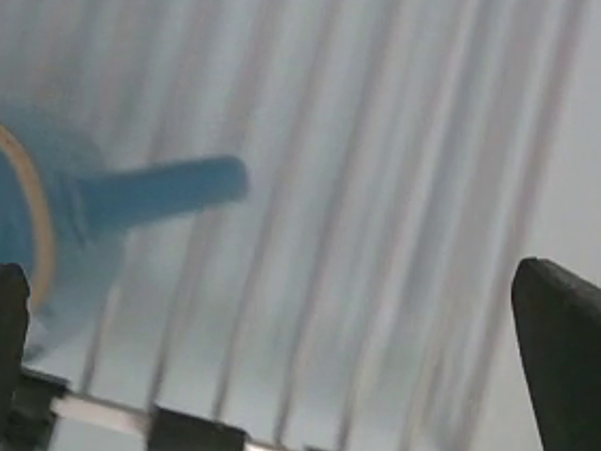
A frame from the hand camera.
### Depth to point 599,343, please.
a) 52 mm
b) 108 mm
b)

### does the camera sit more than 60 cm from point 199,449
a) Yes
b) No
b)

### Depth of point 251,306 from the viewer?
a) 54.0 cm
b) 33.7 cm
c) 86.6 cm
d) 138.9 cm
b)

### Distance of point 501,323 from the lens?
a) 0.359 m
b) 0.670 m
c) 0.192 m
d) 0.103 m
a)

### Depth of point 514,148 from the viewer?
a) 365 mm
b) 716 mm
a)

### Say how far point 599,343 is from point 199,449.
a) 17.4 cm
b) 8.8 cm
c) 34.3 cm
a)

